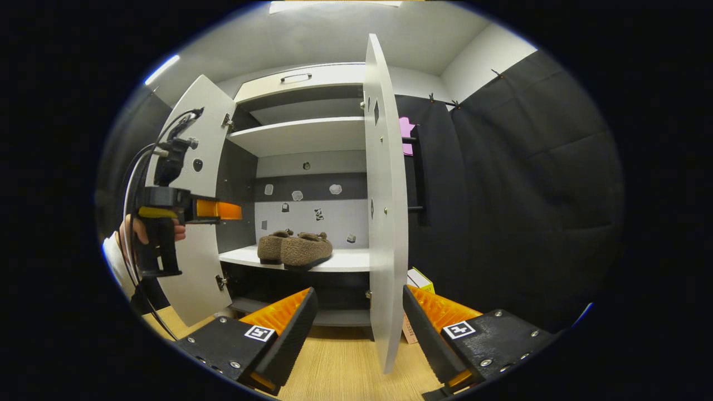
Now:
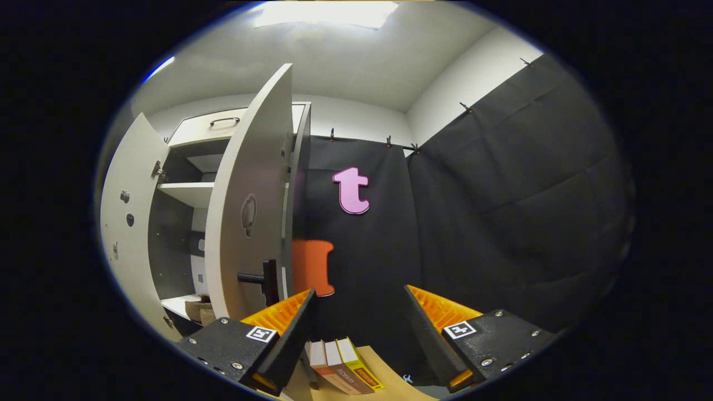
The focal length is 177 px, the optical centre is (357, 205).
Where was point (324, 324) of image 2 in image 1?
hidden
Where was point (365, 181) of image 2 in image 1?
[416, 129]
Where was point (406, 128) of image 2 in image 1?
[443, 88]
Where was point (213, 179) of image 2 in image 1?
[286, 127]
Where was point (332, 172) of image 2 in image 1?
hidden
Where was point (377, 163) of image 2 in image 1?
[424, 115]
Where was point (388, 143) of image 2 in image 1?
[431, 99]
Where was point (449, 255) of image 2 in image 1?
[493, 195]
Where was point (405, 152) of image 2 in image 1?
[448, 107]
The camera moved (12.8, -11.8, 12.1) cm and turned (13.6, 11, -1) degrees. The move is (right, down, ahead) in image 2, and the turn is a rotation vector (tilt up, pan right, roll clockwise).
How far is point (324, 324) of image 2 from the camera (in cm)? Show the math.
Same point in image 1: hidden, so can't triangulate
Depth ≈ 67.4 cm
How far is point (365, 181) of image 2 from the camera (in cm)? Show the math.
Same point in image 1: (416, 129)
Lens distortion: too large to triangulate
Depth ≈ 94.8 cm
